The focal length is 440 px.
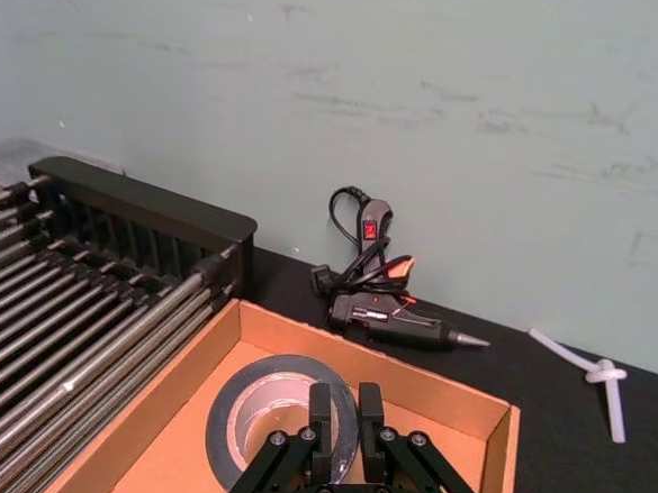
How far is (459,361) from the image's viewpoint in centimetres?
34.1

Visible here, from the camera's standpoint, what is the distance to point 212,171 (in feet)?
1.399

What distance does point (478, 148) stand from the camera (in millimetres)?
311

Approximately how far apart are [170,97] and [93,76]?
0.094 m

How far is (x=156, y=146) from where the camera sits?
44.1 cm

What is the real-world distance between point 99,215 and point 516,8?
343 mm

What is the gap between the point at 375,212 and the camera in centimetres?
34.9

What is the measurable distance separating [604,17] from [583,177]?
0.311 feet

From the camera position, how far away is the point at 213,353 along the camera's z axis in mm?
303

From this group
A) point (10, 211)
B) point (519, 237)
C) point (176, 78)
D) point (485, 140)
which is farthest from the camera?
point (176, 78)

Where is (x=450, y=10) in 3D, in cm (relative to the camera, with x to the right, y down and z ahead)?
(7.5, -14.6, 27.8)

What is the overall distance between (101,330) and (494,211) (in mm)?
304

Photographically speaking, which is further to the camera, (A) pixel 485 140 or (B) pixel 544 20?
(A) pixel 485 140

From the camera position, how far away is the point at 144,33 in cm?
38.2

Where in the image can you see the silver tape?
(262, 408)

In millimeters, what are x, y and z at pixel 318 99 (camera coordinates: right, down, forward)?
(-8, -113, 343)

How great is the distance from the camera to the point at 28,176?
434 mm

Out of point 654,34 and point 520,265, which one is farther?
point 520,265
